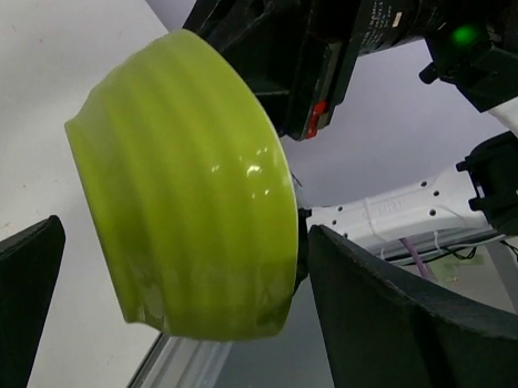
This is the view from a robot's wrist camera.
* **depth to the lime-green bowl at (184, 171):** 4.5 in
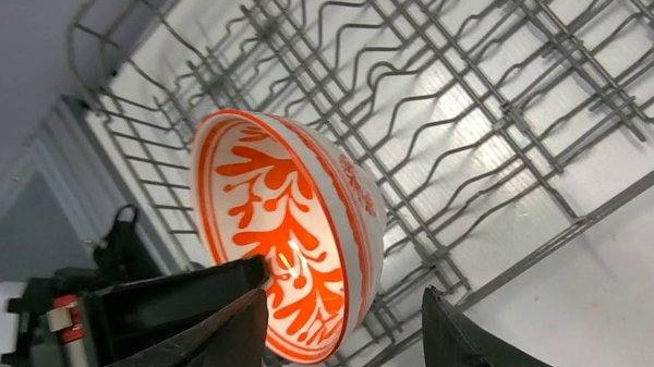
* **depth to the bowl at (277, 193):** 8.8 in
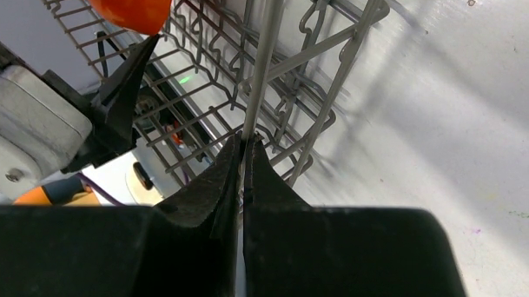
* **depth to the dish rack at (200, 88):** 13.8 in
